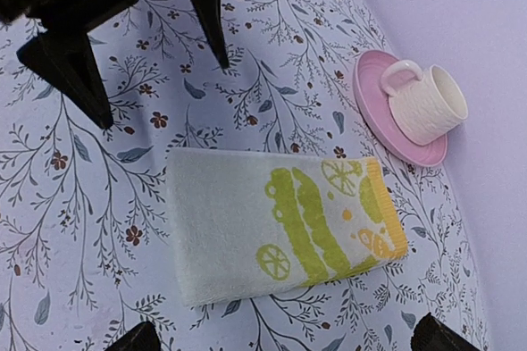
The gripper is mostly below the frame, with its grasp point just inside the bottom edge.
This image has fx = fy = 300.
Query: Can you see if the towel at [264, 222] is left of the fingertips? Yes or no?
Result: yes
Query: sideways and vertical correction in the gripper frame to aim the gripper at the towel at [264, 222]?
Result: left 1.6 cm, down 5.1 cm
